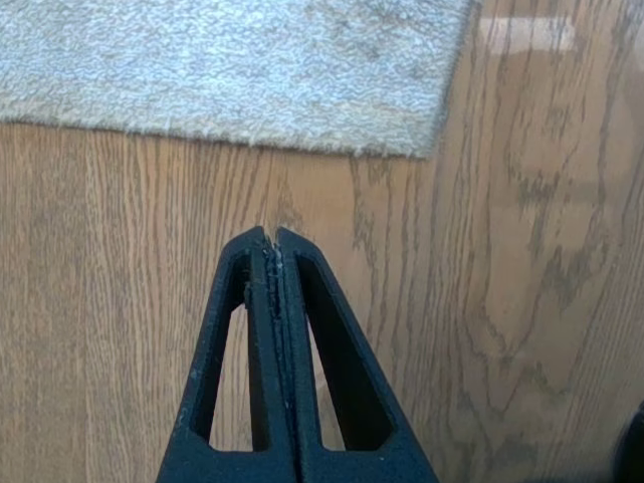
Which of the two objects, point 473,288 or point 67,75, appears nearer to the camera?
point 67,75

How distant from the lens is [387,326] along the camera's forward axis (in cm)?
51.0

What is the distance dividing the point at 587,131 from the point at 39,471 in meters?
0.502

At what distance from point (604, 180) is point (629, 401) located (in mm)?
190

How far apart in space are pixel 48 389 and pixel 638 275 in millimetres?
459

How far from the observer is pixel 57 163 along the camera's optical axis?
435mm

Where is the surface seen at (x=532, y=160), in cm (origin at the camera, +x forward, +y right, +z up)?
(47.6, 14.0, 5.4)

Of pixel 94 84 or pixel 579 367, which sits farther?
pixel 579 367

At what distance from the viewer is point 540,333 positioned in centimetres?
52.6

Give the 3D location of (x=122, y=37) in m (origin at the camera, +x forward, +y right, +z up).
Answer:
(0.403, -0.126, 0.128)

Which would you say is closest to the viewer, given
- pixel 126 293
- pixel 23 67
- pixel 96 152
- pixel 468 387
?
pixel 23 67

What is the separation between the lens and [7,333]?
475 millimetres

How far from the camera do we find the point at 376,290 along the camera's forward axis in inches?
19.60

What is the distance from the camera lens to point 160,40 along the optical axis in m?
0.406

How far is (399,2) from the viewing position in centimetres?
41.3

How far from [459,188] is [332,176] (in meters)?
0.089

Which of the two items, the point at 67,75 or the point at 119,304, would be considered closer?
the point at 67,75

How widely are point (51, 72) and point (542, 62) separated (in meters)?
0.315

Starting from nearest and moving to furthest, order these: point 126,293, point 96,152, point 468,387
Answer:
point 96,152 < point 126,293 < point 468,387

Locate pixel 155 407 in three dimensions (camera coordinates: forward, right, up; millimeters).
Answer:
(513, -136, -136)

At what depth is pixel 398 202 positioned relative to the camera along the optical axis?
476 millimetres

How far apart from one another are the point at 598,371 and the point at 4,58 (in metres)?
0.493

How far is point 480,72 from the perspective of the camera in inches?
17.75
